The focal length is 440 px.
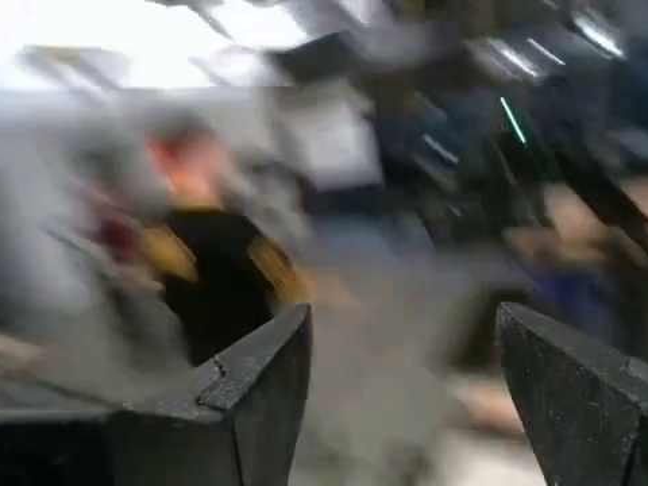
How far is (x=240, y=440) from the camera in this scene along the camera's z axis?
0.206ft

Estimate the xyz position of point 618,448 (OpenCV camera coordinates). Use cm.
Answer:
(4.3, 3.0, 5.9)

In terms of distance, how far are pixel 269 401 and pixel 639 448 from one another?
5.6cm

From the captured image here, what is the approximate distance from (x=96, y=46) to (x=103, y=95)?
337 millimetres

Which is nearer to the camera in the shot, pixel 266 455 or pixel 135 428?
pixel 135 428

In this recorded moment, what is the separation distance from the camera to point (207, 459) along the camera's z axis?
0.05 metres

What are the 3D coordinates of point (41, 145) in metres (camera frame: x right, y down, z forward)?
(-2.002, -0.697, 3.282)

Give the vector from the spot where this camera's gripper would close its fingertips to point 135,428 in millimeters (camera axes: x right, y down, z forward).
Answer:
(-37, -3, -68)

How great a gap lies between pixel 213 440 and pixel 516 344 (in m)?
0.07

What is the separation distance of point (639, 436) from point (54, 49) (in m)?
3.96

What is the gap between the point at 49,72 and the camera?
10.661 feet

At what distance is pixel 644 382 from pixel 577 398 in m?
0.01

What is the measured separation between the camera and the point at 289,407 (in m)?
0.09

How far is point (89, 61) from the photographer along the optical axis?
10.748 ft

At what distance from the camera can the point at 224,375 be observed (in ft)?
0.23

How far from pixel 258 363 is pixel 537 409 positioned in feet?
0.18

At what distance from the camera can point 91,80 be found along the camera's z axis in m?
3.29

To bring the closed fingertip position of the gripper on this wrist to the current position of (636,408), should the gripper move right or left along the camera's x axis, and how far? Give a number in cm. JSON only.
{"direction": "right", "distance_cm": 2.3}

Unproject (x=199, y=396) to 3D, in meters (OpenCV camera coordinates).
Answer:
(-0.018, 0.022, 0.065)

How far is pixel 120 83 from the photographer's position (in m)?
3.30

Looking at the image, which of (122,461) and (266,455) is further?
(266,455)

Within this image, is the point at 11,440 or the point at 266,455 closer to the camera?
the point at 11,440

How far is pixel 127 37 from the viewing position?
3282 mm

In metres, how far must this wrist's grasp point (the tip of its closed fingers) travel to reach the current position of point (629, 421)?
0.06
